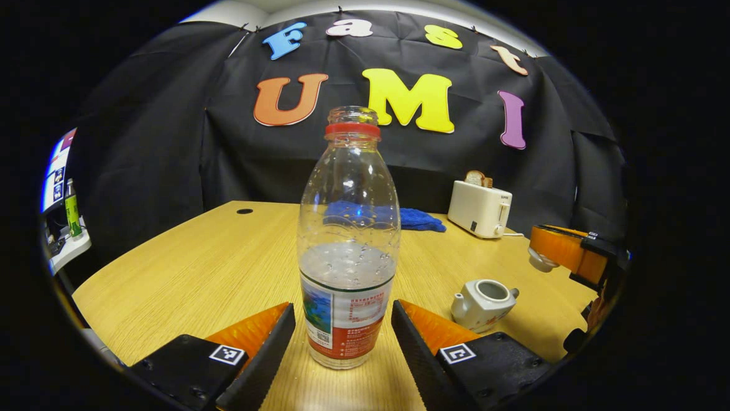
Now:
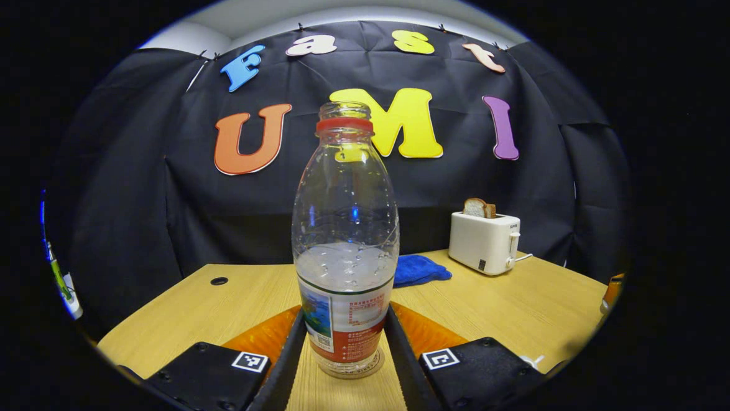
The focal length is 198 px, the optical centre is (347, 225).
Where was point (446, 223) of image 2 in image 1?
[448, 188]
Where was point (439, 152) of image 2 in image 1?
[450, 129]
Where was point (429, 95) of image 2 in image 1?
[449, 82]
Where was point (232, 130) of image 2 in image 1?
[272, 90]
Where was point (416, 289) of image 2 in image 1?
[415, 235]
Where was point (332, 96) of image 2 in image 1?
[364, 73]
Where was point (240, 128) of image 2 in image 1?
[280, 89]
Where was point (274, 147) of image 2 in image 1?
[309, 107]
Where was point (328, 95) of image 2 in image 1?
[361, 71]
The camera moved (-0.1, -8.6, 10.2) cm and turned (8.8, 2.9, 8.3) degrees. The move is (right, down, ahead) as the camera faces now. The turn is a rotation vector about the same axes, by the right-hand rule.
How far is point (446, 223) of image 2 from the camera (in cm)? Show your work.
In image 1: (448, 188)
Lens distortion: too large to triangulate
Estimated depth ≈ 57.1 cm
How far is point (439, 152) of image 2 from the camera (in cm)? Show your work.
In image 1: (450, 129)
Lens distortion: too large to triangulate
Estimated depth ≈ 53.1 cm
